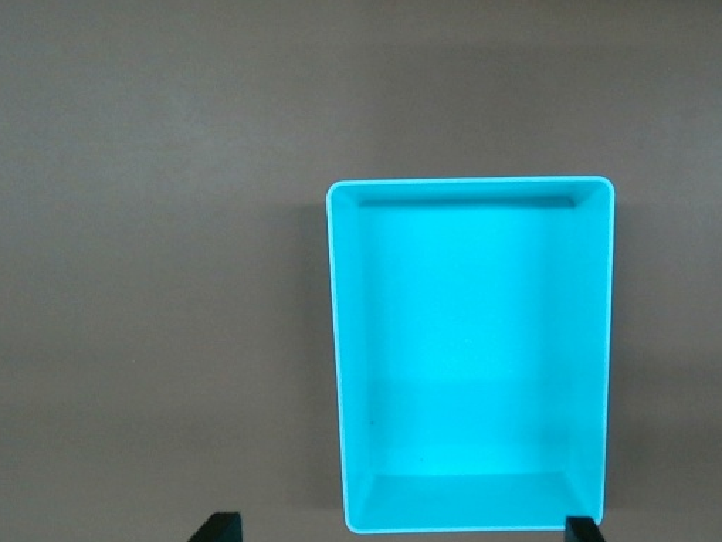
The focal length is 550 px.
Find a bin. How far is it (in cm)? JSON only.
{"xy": [470, 356], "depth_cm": 57.4}
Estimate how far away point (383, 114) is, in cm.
54.0
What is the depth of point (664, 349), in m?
0.577
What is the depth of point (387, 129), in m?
0.543
